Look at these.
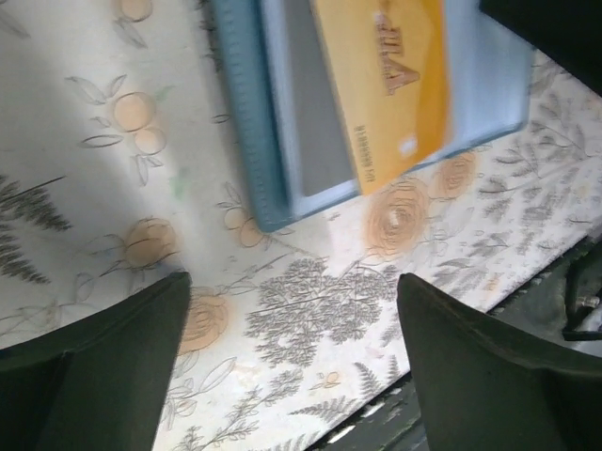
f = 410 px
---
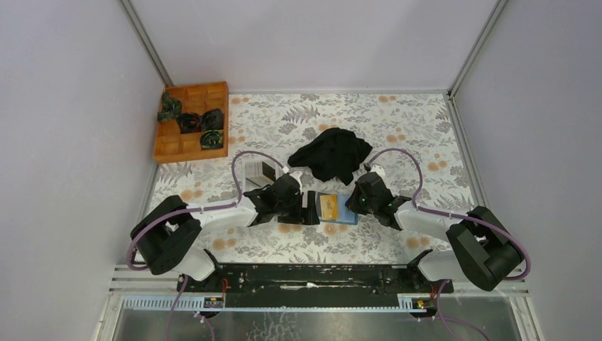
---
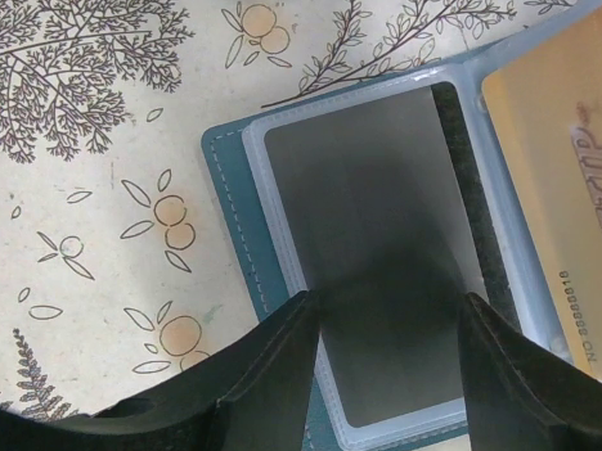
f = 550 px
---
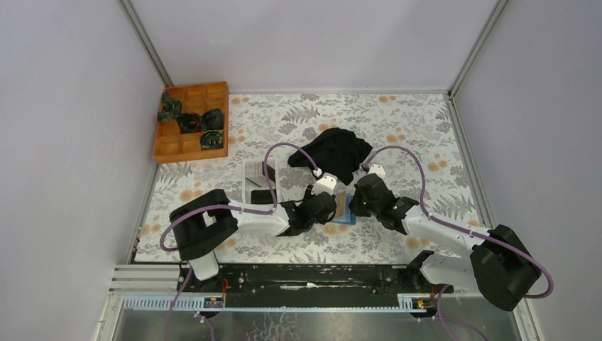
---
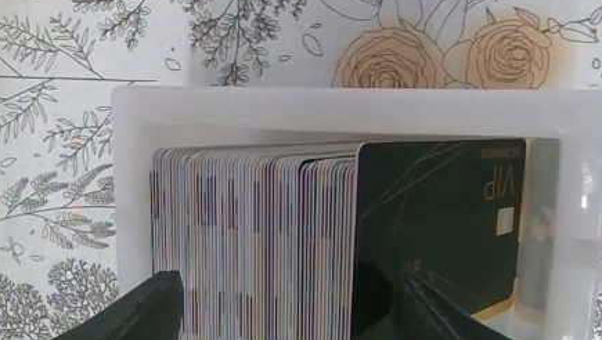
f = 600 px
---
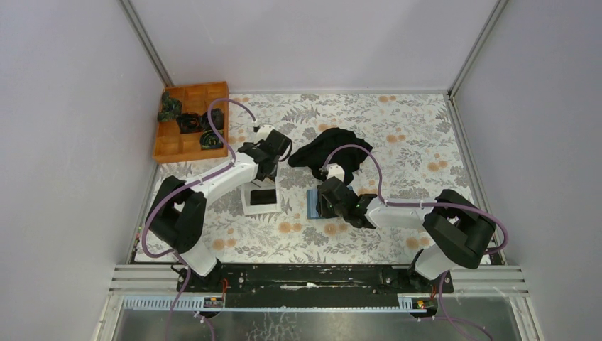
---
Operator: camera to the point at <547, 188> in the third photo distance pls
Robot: About 0.134 metres.
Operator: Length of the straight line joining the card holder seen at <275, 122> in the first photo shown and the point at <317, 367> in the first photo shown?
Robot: About 0.127 metres.
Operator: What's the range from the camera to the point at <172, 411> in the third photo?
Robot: About 0.074 metres.
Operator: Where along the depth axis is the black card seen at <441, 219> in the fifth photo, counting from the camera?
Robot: About 0.153 metres.
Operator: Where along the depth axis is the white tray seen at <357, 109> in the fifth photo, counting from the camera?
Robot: About 0.139 metres.
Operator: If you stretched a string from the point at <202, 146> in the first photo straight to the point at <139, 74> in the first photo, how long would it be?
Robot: About 0.029 metres.
